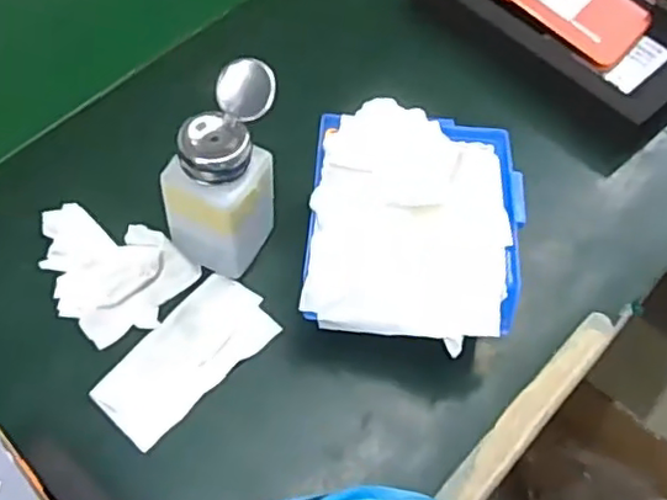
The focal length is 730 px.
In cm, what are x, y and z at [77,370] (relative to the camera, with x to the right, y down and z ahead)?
(-15.1, 7.1, 42.8)

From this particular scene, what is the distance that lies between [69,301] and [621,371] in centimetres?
95.3

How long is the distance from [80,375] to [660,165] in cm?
43.6

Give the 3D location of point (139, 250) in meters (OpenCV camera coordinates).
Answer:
(-0.123, 0.001, 0.467)

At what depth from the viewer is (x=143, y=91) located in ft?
1.830

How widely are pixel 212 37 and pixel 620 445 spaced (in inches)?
20.64

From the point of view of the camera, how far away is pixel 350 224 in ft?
1.368

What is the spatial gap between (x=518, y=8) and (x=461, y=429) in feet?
1.128

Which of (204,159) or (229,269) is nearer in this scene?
(204,159)

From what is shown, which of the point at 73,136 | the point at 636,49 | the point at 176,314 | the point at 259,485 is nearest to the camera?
the point at 259,485

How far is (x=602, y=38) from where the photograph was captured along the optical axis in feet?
1.897

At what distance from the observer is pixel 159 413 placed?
0.420 meters

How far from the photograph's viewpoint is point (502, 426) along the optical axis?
0.429 m

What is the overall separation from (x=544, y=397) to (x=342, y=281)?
144 mm

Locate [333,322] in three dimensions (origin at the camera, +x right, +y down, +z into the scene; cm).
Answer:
(0.0, 4.1, 41.6)

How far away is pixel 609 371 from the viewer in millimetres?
1150

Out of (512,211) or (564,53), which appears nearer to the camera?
(512,211)

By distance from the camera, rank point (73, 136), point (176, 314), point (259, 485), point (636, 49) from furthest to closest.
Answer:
point (636, 49) → point (73, 136) → point (176, 314) → point (259, 485)

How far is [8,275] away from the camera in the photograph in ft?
1.481

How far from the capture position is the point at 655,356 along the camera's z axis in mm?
1179

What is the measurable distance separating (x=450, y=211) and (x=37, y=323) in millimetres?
254

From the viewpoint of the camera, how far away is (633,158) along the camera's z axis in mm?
562

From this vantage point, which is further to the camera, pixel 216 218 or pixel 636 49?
pixel 636 49
